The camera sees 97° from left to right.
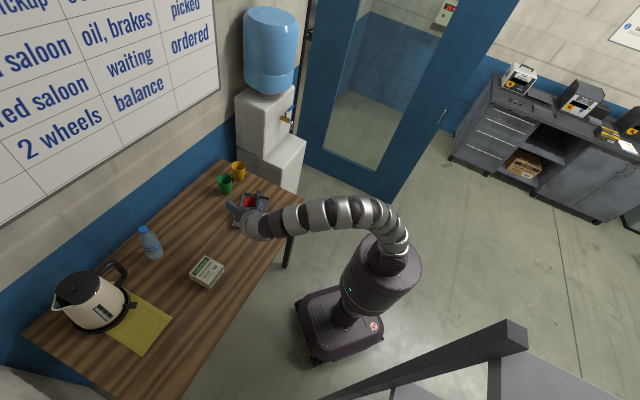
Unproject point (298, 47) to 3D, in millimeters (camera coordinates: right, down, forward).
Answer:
(-154, -1091, 2015)

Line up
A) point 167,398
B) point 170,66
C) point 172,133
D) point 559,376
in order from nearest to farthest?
1. point 559,376
2. point 167,398
3. point 170,66
4. point 172,133

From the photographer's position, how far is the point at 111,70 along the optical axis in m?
0.871

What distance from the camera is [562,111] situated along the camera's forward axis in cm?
284.0

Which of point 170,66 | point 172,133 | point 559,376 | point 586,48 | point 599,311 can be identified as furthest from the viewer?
point 586,48

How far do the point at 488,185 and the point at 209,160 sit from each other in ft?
10.189

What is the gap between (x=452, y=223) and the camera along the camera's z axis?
2.810m

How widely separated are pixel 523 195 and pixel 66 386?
4.174 m

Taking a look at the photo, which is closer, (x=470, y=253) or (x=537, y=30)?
(x=470, y=253)

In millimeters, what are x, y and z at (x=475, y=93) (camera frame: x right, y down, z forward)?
(1884, -1290, 3413)

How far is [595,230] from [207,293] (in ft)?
13.392

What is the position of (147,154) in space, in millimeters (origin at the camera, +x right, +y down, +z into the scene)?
(-718, -189, 1172)

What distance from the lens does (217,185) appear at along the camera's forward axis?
1.545 metres

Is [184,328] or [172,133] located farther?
[172,133]

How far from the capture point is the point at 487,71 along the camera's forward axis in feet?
10.544

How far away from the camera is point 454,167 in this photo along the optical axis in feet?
11.129

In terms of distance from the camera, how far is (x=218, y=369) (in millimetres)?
1692

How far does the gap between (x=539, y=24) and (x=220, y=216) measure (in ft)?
11.473

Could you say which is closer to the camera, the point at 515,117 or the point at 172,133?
the point at 172,133

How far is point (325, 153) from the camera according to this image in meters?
2.707

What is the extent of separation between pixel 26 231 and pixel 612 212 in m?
4.558

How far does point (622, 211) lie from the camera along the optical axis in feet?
9.704

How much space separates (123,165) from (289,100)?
0.957 metres
